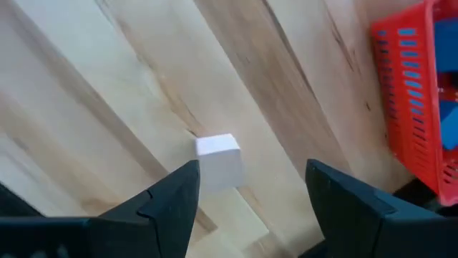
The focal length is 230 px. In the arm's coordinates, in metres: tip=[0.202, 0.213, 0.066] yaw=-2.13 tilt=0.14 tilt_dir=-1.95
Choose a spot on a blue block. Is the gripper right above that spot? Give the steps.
Blue block: pixel (446, 27)
Going straight down, the gripper lands at: (233, 120)
Gap right in the image ≈ 0.148 m
Gap up in the image ≈ 0.068 m
Image right, in the arm's axes = (cos(yaw), sin(yaw)) = (cos(-2.13), sin(-2.13)) = (-0.531, -0.848)
Image up, in the arm's axes = (-sin(yaw), cos(yaw)) = (0.848, -0.531)
Move = gap right * image right + gap up * image up = 0.148 * (-0.531, -0.848) + 0.068 * (0.848, -0.531) = (-0.021, -0.162) m
Goal = tip + move = (0.202, 0.213) + (-0.021, -0.162) = (0.181, 0.051) m
Length of the move = sqrt((-0.021)^2 + (-0.162)^2) = 0.163 m
Lined up (within 0.02 m)? 0.163 >= 0.02, so no
